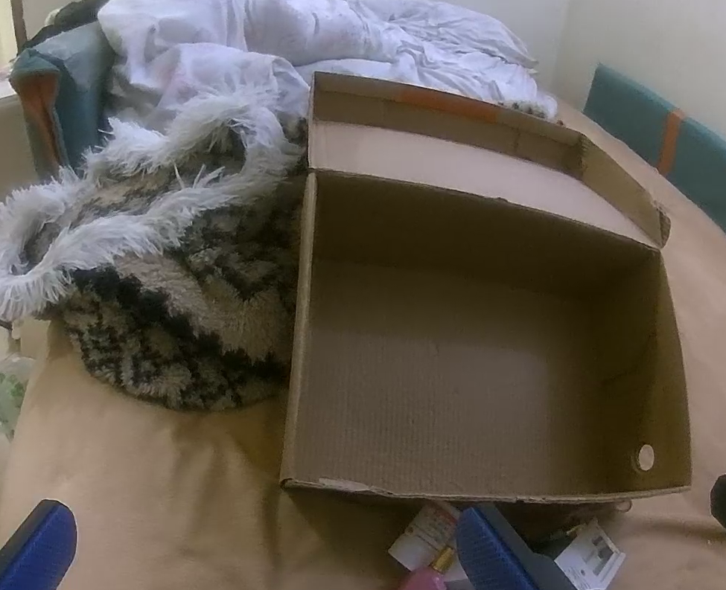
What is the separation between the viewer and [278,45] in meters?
0.832

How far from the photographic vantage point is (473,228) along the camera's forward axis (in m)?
0.318

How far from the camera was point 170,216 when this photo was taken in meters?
0.312

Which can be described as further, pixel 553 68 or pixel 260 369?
pixel 553 68

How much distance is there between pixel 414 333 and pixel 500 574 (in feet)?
0.893

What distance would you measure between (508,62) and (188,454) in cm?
162.8

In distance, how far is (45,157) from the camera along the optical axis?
0.432m

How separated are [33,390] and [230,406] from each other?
169mm

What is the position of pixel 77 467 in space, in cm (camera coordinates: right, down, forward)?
(-19.2, 11.4, 25.0)

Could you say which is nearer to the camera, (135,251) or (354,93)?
(135,251)

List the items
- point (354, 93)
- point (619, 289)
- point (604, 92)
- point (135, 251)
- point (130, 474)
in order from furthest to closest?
point (604, 92)
point (354, 93)
point (619, 289)
point (135, 251)
point (130, 474)

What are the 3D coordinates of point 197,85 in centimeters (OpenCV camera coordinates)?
(-17.9, -25.4, 47.7)

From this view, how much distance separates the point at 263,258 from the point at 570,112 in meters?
1.520

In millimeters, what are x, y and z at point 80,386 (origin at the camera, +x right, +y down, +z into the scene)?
(-217, 66, 300)

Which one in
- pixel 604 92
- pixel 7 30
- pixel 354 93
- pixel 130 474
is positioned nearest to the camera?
pixel 130 474

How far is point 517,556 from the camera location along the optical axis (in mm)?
82

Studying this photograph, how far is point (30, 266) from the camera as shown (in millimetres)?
322

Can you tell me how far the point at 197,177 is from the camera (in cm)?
32.2

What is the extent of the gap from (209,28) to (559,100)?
143.9cm

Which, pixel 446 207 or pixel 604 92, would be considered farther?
pixel 604 92

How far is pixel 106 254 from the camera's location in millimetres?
292

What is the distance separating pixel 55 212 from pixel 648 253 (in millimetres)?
496

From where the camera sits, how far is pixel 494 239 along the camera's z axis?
1.075ft
